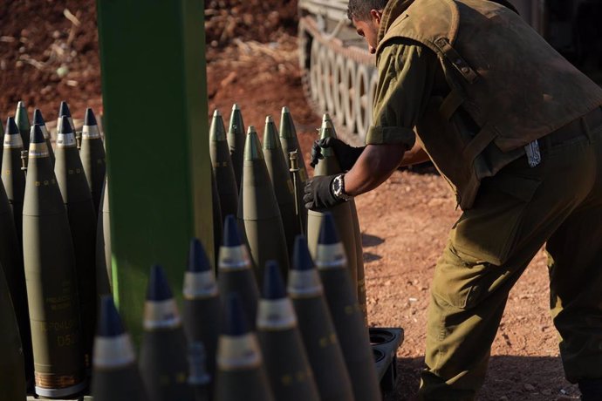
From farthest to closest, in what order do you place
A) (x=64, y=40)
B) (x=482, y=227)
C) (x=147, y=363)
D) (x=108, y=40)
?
(x=64, y=40) > (x=482, y=227) > (x=108, y=40) > (x=147, y=363)

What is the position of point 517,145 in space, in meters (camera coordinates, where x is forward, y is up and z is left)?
(6.46, 0.19, -0.74)

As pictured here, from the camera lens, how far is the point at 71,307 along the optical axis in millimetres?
6802

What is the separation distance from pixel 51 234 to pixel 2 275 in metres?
0.58

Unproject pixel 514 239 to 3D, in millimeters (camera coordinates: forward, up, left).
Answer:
(6583, -135, -742)

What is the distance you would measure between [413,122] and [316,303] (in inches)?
66.8

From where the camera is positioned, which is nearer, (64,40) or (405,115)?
(405,115)

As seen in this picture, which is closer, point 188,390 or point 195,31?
point 188,390

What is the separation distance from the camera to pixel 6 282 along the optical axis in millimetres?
6317

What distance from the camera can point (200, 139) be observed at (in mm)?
5598

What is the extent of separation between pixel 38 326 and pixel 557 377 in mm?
2632

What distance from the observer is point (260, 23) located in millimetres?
26755

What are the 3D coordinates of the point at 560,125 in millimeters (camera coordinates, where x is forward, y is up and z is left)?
(6536, 261, -896)

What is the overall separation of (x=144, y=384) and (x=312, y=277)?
0.56m

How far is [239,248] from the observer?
196 inches

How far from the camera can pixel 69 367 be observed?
22.3 feet

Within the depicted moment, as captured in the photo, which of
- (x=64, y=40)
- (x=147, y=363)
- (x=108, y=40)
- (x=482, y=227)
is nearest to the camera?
(x=147, y=363)

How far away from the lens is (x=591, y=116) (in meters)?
6.94

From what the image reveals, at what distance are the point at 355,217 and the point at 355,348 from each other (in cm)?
231

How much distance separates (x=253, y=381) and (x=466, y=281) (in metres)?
2.50

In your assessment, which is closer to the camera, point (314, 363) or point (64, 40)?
point (314, 363)

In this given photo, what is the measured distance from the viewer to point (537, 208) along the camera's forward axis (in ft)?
21.6

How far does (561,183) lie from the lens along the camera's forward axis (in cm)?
659
